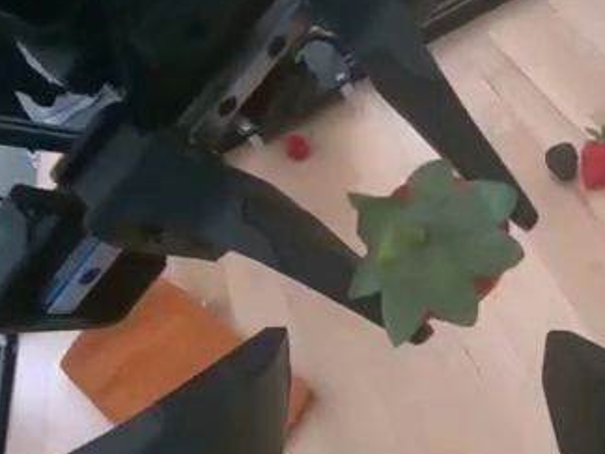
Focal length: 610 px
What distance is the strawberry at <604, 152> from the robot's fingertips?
367 mm

